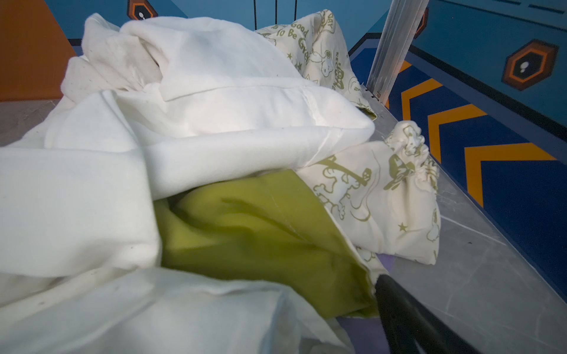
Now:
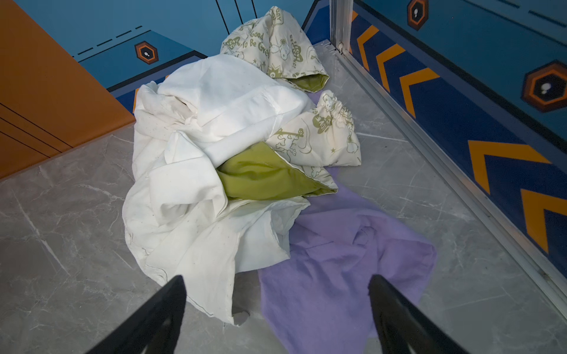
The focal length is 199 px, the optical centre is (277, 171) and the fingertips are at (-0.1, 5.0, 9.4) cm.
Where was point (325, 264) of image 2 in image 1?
out of view
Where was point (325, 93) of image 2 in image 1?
[407, 123]
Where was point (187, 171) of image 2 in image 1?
[76, 183]
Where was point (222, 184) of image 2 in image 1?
[160, 242]
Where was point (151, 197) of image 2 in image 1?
out of view
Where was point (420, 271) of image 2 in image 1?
out of view
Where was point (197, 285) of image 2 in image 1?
out of view
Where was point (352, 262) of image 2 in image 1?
out of view
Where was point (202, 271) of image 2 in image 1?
out of view
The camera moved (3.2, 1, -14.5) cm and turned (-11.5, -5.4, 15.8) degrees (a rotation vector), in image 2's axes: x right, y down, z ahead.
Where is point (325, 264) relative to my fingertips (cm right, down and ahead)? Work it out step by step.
Same point in image 1: out of view, so can't triangulate
Estimated depth ≈ 24.6 cm
Right of the camera ≈ 6.0 cm
Down from the camera ≈ 10.8 cm
Offset = (right, down, depth) − fingertips = (6.0, 10.8, 24.6) − (-0.1, 5.0, 9.4) = (6.1, 5.8, 15.2) cm
If I closed now, would that point be between the fingertips? no
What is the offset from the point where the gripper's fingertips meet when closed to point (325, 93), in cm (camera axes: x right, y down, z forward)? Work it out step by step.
Same point in image 1: (407, 123)
Lens distortion: small
Corrected for the turn = (407, 123) rotated by (11.5, 5.4, -15.8) degrees = (422, 29)
Shift in x = 422 − 325 = 97 px
Pixels from centre = 422 − 277 = 145 px
Depth = (focal length × move right − pixels from centre × move ahead) ÷ shift = (199 × 3.2 − 145 × (-14.5)) ÷ 97 = (636.8 − (-2102.5)) ÷ 97 = 2739.3 ÷ 97 = 28.2 cm
Right of the camera ≈ 6.9 cm
Down from the camera ≈ -10.5 cm
Offset = (right, down, depth) − fingertips = (6.9, -10.5, 28.2) − (-0.1, 5.0, 9.4) = (7.0, -15.5, 18.8) cm
If I closed now, would that point be between the fingertips? no
